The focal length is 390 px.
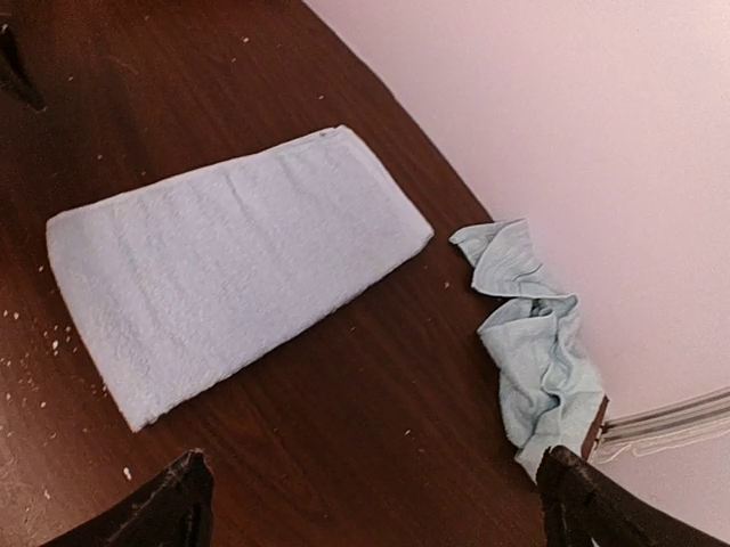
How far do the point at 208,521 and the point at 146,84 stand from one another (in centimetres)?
41.6

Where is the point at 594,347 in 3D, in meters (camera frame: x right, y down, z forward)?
(0.332, 0.113, 0.500)

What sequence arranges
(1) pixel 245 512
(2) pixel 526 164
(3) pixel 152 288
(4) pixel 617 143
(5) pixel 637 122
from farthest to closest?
(2) pixel 526 164 > (4) pixel 617 143 > (5) pixel 637 122 > (3) pixel 152 288 > (1) pixel 245 512

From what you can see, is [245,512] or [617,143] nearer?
[245,512]

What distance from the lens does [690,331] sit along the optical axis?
0.385m

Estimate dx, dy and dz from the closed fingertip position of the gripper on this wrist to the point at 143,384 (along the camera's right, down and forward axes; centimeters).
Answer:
(-15.3, 2.1, 12.7)

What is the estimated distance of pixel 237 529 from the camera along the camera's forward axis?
0.733 feet

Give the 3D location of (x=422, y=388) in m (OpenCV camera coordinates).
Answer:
(0.049, 0.111, 0.355)

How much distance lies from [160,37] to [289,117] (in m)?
0.208

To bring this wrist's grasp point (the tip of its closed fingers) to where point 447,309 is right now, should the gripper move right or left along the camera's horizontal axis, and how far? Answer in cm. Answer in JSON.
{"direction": "right", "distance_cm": 8.2}

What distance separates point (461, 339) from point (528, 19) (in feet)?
1.266

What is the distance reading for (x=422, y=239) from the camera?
1.347 feet

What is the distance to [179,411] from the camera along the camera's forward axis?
0.241 meters

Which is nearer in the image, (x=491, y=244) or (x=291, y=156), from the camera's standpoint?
(x=291, y=156)

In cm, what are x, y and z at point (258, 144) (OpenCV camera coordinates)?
(-11.7, -13.3, 37.9)

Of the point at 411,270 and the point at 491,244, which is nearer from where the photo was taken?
the point at 411,270

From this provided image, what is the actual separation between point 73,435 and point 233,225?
21.1cm

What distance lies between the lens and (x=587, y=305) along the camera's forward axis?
1.586 ft

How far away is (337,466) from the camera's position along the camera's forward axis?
282 millimetres

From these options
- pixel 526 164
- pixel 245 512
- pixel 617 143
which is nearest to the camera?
pixel 245 512

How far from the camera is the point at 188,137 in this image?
1.110 feet

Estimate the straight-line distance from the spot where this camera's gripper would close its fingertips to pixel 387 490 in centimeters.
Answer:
24.0

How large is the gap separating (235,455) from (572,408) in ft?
1.108

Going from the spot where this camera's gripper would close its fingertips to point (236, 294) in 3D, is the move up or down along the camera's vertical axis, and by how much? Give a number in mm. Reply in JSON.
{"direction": "up", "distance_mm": 36}

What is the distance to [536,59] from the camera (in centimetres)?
38.9

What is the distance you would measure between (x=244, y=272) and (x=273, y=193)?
85 mm

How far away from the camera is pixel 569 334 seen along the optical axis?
42.8 centimetres
